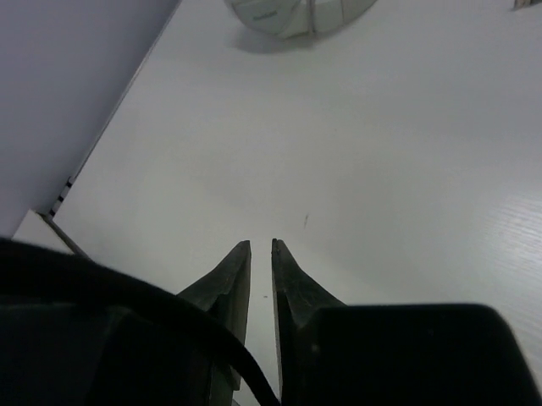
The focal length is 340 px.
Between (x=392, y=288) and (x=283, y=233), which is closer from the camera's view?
(x=392, y=288)

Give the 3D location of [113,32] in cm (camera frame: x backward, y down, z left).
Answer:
(-59.5, -31.1, 28.7)

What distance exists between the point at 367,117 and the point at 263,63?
7.05 inches

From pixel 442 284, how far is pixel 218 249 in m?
0.229

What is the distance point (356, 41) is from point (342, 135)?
122 millimetres

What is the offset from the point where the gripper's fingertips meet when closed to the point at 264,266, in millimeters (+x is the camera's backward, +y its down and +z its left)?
(-199, 44, 3)

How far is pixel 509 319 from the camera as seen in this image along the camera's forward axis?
0.786ft

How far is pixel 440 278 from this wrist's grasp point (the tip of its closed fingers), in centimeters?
18.9

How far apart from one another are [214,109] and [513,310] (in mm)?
399

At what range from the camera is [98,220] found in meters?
0.506

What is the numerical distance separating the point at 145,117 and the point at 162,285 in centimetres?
28.0

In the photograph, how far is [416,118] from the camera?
0.322 m

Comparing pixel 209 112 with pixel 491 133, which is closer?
pixel 491 133

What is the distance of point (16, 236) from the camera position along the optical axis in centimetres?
59.3

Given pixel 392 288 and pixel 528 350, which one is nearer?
pixel 528 350

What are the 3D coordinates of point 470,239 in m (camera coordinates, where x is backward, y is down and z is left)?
(-0.268, 0.028, -0.159)

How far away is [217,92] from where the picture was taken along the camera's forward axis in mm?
472

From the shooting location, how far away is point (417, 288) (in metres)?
0.274

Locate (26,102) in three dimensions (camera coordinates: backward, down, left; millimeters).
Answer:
(-541, -168, 402)

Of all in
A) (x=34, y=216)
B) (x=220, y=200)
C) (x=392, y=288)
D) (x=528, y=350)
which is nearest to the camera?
(x=528, y=350)

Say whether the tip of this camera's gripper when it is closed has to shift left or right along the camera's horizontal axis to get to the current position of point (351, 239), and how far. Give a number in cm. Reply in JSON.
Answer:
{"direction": "right", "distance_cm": 7.9}

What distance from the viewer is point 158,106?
527 millimetres

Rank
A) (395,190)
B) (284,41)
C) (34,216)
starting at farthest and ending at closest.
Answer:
(34,216)
(284,41)
(395,190)

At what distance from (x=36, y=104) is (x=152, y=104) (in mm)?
201

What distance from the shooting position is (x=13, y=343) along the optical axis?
32 millimetres

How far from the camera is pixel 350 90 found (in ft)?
1.210

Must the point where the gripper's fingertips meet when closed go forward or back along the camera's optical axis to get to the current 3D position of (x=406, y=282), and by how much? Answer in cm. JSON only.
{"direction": "forward", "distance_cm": 13.1}
